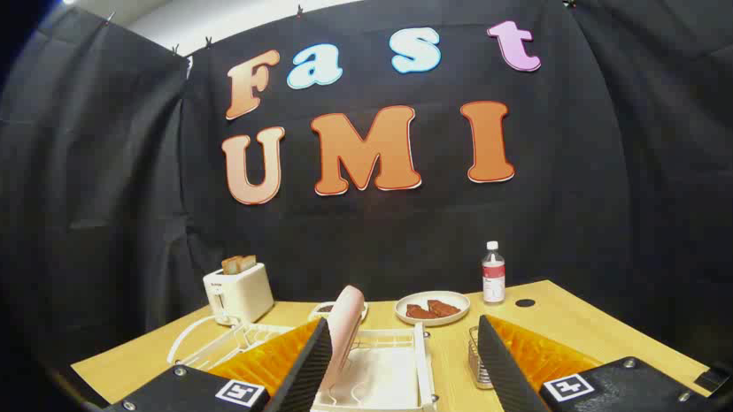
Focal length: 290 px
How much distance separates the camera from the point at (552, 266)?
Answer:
Relative to the camera, the point at (552, 266) sits at a depth of 81.5 centimetres.
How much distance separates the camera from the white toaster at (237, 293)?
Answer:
Relative to the camera, the white toaster at (237, 293) sits at a depth of 67.1 centimetres.
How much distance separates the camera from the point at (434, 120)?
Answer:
Relative to the camera, the point at (434, 120) sits at a depth of 88.9 centimetres.
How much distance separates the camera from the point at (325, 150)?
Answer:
Relative to the camera, the point at (325, 150) sits at a depth of 95.8 centimetres.
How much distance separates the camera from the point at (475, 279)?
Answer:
Relative to the camera, the point at (475, 279) sits at a depth of 87.0 centimetres.
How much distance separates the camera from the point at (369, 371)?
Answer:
Relative to the camera, the point at (369, 371) sits at a depth of 43.5 centimetres.
